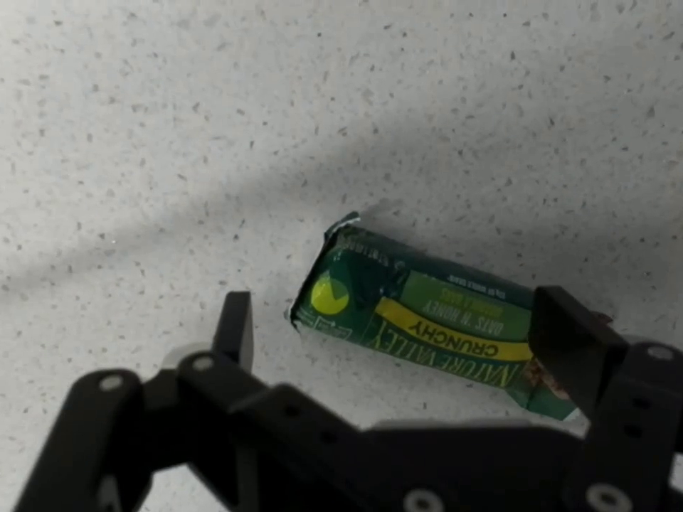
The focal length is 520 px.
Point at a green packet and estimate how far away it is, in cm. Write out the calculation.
Pixel: (417, 313)
Endpoints: (429, 367), (465, 266)
Size in the image = √((465 − 429)² + (367 − 266)²) = 107 px
True size ≈ 4.0 cm
Depth = focal length × true size ÷ size in the image = 520 × 4.0 ÷ 107 = 19.4 cm
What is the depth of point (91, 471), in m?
0.08
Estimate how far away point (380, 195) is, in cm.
19.9
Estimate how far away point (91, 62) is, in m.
0.18
